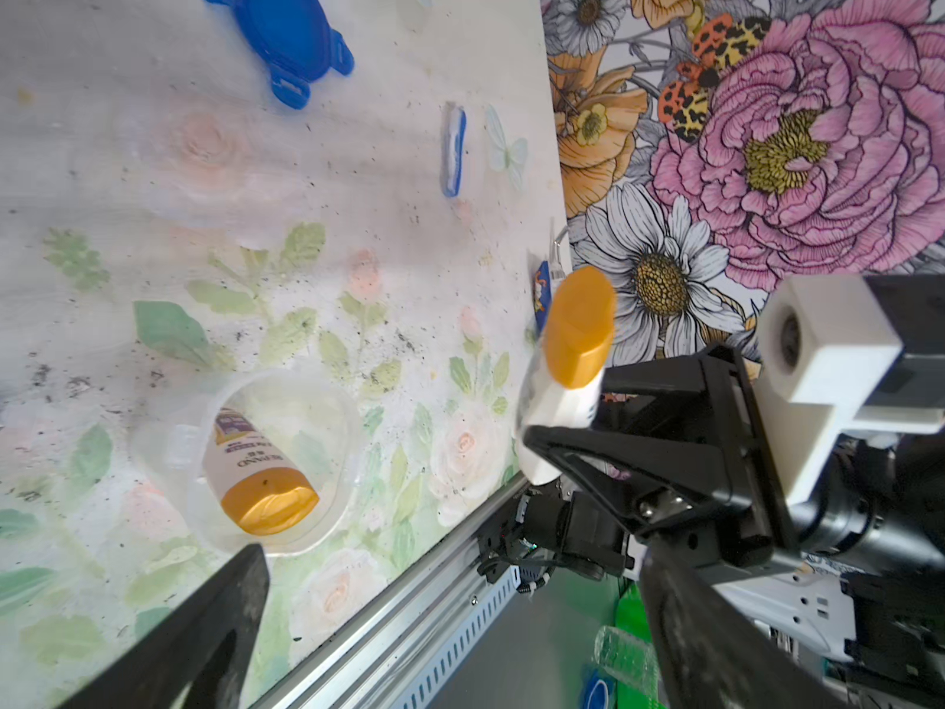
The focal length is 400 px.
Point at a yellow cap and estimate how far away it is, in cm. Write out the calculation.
Location: (583, 306)
Opposite edges: (548, 319), (613, 336)
Apparent size = √((613 - 548)² + (336 - 319)²) = 67 px
True size ≈ 2.3 cm
Distance = focal length × true size / apparent size = 400 × 2.3 / 67 = 13.7 cm
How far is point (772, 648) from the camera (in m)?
0.064
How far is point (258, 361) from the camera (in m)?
0.304
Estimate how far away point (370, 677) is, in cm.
36.6
